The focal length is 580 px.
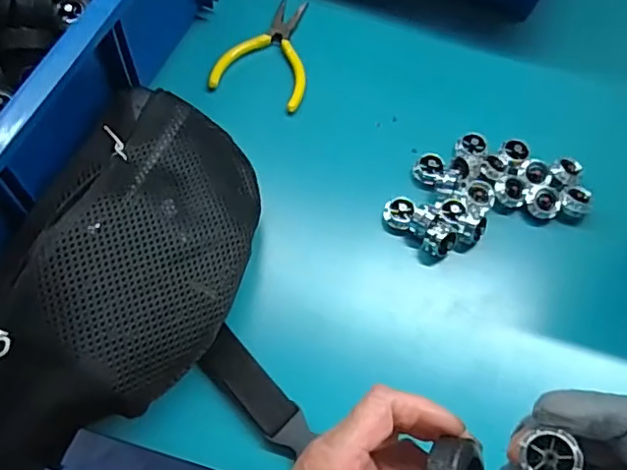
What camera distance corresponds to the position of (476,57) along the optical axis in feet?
1.689

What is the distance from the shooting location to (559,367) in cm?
39.9

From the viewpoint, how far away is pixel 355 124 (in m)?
0.485

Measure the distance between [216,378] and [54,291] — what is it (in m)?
0.113

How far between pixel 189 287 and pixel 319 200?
14.1cm

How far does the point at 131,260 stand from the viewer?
338 millimetres

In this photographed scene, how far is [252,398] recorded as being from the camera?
1.195 ft

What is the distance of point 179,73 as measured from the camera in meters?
0.487

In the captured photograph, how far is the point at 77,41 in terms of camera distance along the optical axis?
1.187 ft

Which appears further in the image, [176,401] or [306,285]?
[306,285]

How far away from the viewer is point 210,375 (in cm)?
36.3

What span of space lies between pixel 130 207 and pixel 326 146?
182 mm

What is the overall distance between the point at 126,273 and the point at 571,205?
1.073 ft

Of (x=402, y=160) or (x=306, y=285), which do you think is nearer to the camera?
(x=306, y=285)

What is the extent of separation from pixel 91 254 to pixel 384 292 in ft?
0.672

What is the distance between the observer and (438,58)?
513 mm

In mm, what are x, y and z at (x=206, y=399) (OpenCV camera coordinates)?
(-68, 104, 358)

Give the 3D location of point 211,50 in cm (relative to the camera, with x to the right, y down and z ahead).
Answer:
(-8.8, -15.9, 50.4)

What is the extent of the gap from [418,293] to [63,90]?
0.896 feet

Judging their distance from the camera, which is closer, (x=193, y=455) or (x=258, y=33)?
(x=193, y=455)

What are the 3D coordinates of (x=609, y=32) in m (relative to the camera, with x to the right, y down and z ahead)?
(0.267, -0.182, 0.532)

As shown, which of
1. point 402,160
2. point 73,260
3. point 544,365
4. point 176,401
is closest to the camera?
point 73,260

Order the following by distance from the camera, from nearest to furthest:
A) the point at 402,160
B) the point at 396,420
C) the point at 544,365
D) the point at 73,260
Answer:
the point at 396,420
the point at 73,260
the point at 544,365
the point at 402,160
